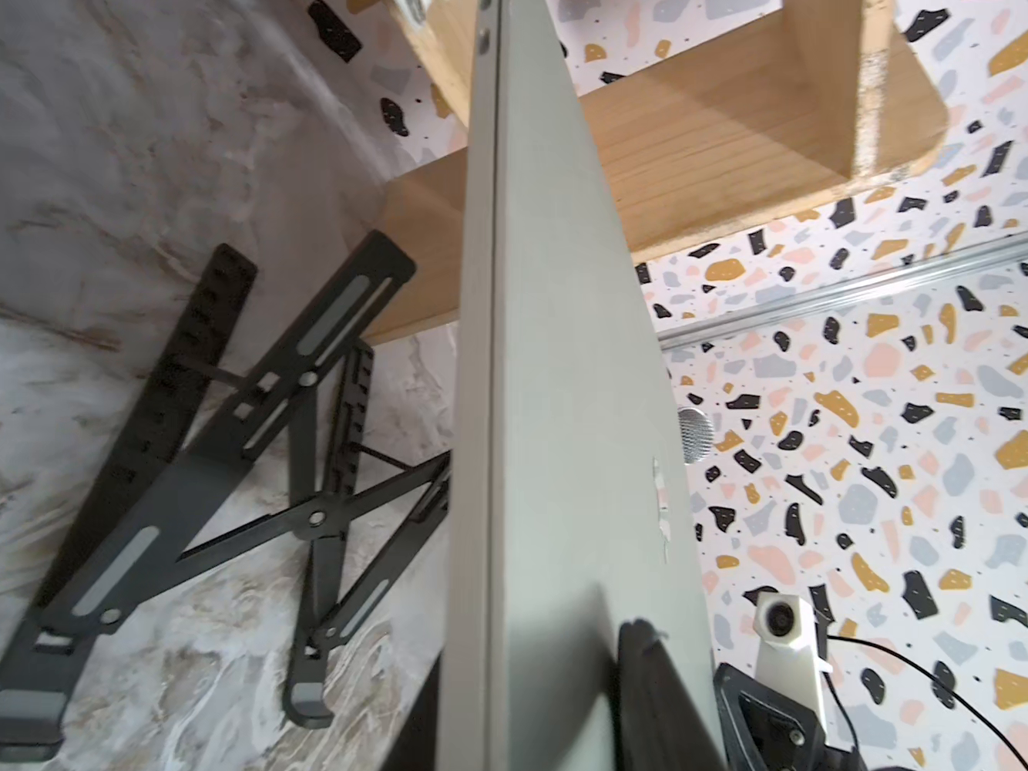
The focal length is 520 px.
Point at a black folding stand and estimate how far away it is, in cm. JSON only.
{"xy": [159, 492], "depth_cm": 21.7}
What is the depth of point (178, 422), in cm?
29.8
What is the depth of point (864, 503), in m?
0.782
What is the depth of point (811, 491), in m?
0.807
